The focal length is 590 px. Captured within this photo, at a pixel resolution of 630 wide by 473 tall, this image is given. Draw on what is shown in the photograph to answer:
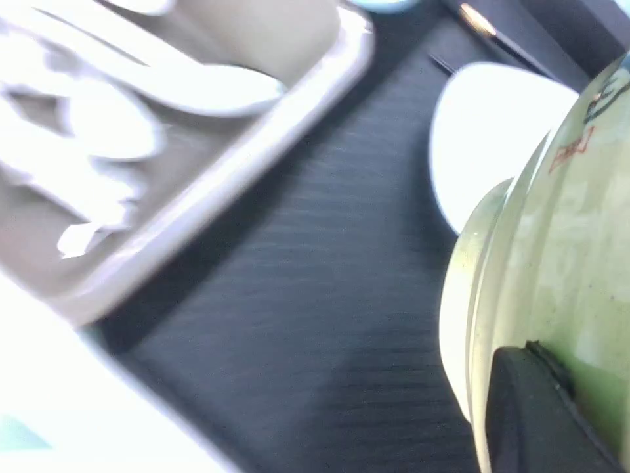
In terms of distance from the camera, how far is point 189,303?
0.336 m

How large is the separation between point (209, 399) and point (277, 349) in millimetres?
47

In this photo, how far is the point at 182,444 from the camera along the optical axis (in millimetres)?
305

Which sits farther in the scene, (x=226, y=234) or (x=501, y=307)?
(x=226, y=234)

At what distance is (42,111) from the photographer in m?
0.326

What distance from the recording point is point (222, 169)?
34.5 cm

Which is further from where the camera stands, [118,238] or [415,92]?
[415,92]

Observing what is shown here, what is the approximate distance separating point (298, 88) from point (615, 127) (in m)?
0.280

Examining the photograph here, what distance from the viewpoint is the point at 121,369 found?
0.319 m

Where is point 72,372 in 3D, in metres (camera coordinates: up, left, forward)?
(-0.068, 0.120, 0.298)

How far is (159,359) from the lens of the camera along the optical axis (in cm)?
32.5

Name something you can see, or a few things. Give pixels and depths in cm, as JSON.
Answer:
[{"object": "green bowl", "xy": [595, 230], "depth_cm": 10.2}]

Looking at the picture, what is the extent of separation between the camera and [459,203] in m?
0.386

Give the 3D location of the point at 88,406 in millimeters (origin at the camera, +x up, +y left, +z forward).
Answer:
(-84, 112, 296)

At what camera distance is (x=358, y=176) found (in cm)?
38.4

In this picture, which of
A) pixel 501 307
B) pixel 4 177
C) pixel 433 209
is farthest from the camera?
pixel 433 209

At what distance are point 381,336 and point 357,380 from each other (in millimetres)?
31

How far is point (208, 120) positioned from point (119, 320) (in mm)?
126
